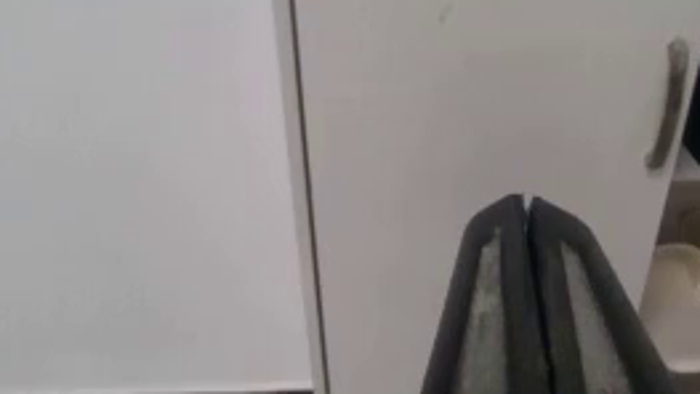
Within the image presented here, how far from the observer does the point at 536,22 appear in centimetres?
45.9

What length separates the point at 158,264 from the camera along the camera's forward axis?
0.898m

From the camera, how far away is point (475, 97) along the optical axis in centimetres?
48.5

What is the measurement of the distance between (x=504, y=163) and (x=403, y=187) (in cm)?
6.2

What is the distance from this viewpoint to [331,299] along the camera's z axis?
57.7cm

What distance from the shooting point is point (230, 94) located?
2.558 ft

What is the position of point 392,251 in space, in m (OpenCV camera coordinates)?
(0.028, 0.035, 0.553)

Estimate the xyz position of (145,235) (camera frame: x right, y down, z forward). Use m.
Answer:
(-0.195, 0.039, 0.876)

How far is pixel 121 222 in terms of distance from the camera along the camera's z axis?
0.867 m

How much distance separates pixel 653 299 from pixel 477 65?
37.3 cm

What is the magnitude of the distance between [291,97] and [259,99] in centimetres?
30.8

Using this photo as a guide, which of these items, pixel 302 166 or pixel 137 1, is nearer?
pixel 302 166

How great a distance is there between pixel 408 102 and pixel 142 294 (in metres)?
0.523

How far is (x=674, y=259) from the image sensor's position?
2.508 ft

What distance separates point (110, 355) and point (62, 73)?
0.345 meters

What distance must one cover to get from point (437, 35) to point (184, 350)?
2.008 ft

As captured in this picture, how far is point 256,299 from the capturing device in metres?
0.928

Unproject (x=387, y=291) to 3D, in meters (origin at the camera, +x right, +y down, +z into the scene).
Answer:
(0.025, 0.062, 0.574)

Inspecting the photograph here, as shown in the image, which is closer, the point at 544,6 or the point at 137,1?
the point at 544,6

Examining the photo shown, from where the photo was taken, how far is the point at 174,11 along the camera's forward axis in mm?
737
